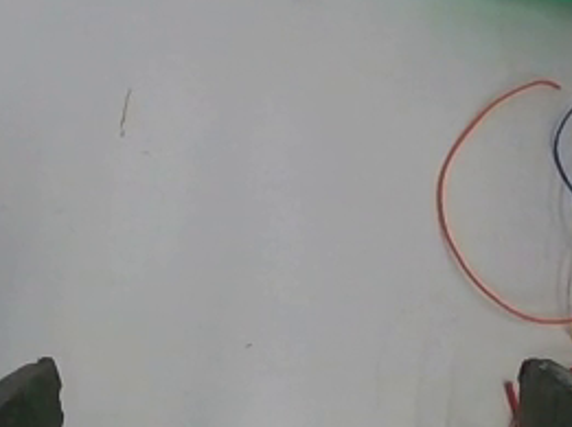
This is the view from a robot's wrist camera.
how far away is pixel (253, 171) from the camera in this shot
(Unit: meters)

0.412 m.

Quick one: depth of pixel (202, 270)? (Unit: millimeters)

I'd say 389 mm.

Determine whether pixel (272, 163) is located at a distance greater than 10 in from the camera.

yes

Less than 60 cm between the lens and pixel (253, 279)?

yes

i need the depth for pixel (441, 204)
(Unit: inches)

I'd estimate 16.9 in.

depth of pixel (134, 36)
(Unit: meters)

Around 0.421 m.

